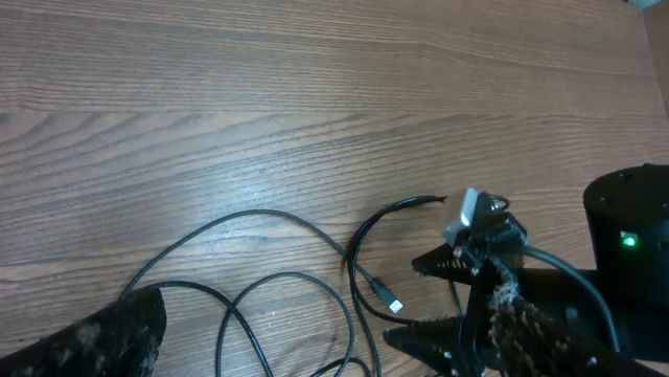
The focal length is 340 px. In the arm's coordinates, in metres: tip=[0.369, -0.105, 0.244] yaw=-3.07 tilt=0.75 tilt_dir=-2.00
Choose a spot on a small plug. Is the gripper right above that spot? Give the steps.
Small plug: at (384, 293)
Where the gripper would land: (224, 269)
Gap right in the image ≈ 0.171 m
Gap up in the image ≈ -0.028 m
Image right, in the arm's axes = (cos(yaw), sin(yaw)) = (cos(-3.07), sin(-3.07)) = (-0.997, -0.072)
Image up, in the arm's axes = (-sin(yaw), cos(yaw)) = (0.072, -0.997)
Move = gap right × image right + gap up × image up = 0.171 × (-0.997, -0.072) + (-0.028) × (0.072, -0.997) = (-0.173, 0.016) m
Goal = tip + move = (0.369, -0.105) + (-0.173, 0.016) = (0.196, -0.089) m
Distance to move = √((-0.173)² + 0.016²) = 0.174 m
Lined up (within 0.02 m)? 0.174 ≥ 0.02, so no
